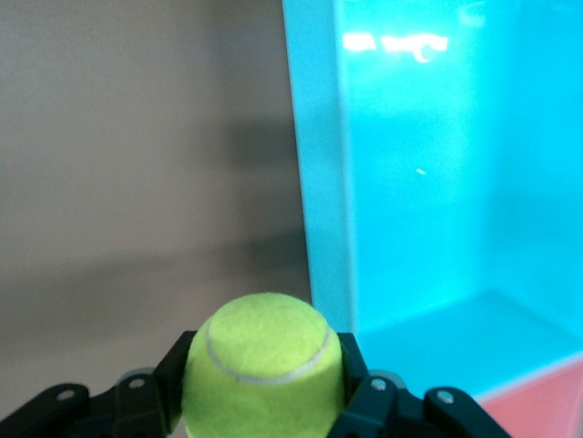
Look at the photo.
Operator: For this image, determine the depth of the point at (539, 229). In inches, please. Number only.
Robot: 13.2
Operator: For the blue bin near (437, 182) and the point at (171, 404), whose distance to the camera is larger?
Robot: blue bin near (437, 182)
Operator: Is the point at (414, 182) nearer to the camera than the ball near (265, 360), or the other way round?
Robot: ball near (265, 360)
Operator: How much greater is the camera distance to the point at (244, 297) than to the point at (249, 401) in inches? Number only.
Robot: 1.4
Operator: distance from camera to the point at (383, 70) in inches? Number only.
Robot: 10.2
